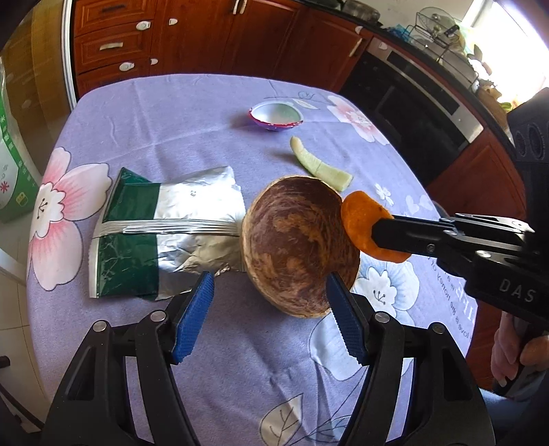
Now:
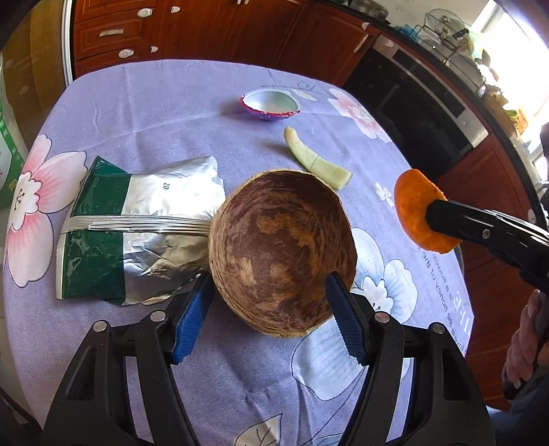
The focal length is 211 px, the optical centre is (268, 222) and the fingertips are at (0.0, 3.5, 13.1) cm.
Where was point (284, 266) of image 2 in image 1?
[298, 259]
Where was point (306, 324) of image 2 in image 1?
[323, 307]
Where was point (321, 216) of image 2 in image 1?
[327, 215]
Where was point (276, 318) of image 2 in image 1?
[297, 303]
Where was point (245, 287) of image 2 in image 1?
[269, 279]
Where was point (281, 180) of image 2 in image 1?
[292, 185]
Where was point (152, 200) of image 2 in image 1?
[181, 205]
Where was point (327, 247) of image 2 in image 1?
[333, 241]
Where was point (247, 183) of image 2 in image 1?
[267, 188]
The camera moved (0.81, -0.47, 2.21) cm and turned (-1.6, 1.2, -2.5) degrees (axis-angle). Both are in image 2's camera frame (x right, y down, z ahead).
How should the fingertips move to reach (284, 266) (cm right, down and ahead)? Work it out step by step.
Match in image 1: (298, 259)
Lens distortion: small
Corrected for the turn = (298, 259) rotated by (1.6, -1.2, 2.5) degrees = (292, 254)
Disparity in y = 254 - 266 = -12 px
Pixels from centre = 254 - 222 = 32 px
Depth = (focal length × move down - pixels from centre × move ahead) / disparity = (211 × (-0.47) - 32 × 2.21) / (-12) = (-99.17 - 70.72) / (-12) = -169.89 / (-12) = 14.2 cm
Right of the camera = (x - centre x) × depth / focal length = (284 - 268) × 14.2 / 211 = 1.1 cm
Down from the camera = (y - centre y) × depth / focal length = (266 - 222) × 14.2 / 211 = 3.0 cm
Offset = (right, down, depth) - fingertips = (1.1, 3.0, 14.2) - (0.0, 3.5, 13.1) = (1.1, -0.5, 1.1) cm
Is that point where the fingertips would close? maybe
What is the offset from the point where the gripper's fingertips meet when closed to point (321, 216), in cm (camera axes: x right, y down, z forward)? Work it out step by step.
Match in image 1: (327, 215)
Lens distortion: small
Corrected for the turn = (327, 215) rotated by (1.6, -1.2, 2.5) degrees = (323, 212)
Disparity in y = 212 - 216 = -4 px, too small to triangulate
Depth ≈ 14.8 cm
Right of the camera = (x - centre x) × depth / focal length = (321 - 268) × 14.8 / 211 = 3.7 cm
Down from the camera = (y - centre y) × depth / focal length = (216 - 222) × 14.8 / 211 = -0.4 cm
Offset = (right, down, depth) - fingertips = (3.7, -0.4, 14.8) - (0.0, 3.5, 13.1) = (3.7, -3.9, 1.7) cm
Is that point where the fingertips would close? no
